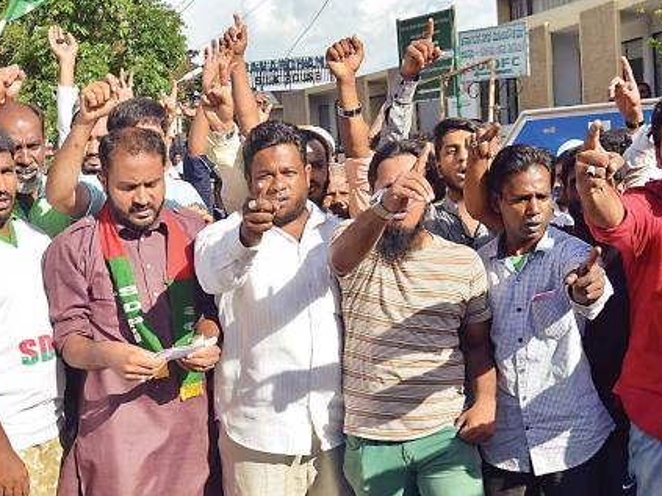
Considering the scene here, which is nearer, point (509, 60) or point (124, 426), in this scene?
point (124, 426)

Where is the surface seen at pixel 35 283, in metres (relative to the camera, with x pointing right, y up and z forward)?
(-1.10, -0.13, 3.46)

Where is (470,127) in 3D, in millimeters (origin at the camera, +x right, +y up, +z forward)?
(616, 533, 4250)

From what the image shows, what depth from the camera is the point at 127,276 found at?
3.38 metres

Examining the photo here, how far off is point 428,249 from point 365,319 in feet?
1.12

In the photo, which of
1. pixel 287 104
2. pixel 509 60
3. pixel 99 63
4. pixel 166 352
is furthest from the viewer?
pixel 287 104

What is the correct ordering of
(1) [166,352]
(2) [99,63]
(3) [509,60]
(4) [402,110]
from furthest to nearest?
(3) [509,60] > (2) [99,63] > (4) [402,110] > (1) [166,352]

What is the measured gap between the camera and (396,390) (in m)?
3.36

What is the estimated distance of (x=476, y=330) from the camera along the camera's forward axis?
351cm

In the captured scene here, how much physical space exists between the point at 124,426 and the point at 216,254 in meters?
0.74

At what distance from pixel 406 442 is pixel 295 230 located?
869mm

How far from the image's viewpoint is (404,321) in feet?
11.1

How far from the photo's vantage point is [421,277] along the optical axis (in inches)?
134

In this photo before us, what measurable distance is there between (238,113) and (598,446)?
241 cm

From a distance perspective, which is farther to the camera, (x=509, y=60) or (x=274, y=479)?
(x=509, y=60)

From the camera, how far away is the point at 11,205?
3.45m

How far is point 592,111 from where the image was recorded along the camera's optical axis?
9119 mm

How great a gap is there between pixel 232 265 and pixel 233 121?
1803 mm

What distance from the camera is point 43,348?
135 inches

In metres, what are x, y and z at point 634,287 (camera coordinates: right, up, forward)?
(1.08, -0.14, 3.41)

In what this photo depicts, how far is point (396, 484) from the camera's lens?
134 inches

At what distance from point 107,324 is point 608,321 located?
1.93 m

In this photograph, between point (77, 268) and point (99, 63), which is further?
point (99, 63)
